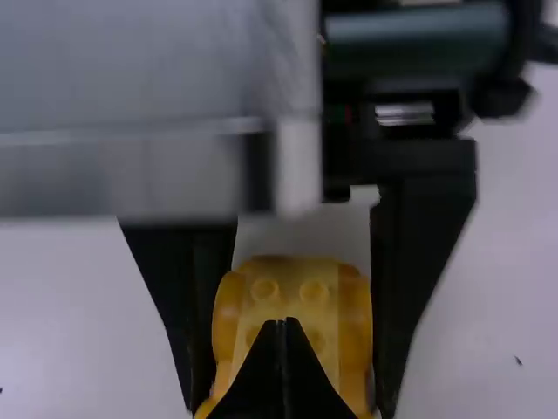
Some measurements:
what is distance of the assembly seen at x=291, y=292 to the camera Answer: 0.111 m.
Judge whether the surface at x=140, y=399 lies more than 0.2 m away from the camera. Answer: No.
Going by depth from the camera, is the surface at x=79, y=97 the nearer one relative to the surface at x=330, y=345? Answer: Yes.
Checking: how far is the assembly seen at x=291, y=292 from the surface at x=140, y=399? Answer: 0.078 m.
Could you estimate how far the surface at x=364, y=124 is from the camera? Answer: 0.086 m.
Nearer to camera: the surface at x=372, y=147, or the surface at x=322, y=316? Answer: The surface at x=372, y=147.
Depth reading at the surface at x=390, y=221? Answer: 0.095 m.
